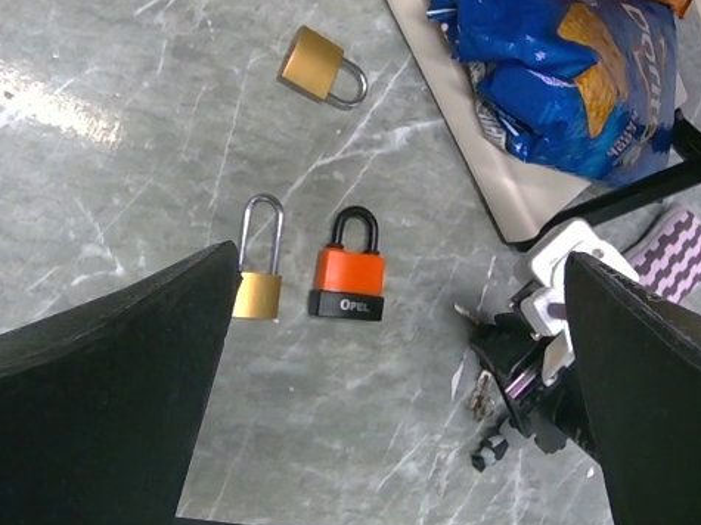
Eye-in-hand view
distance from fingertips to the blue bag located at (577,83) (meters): 0.222
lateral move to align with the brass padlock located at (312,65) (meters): left: 0.066
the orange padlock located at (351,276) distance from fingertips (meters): 0.217
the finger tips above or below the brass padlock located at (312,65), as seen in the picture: below
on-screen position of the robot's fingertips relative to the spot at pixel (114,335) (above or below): above
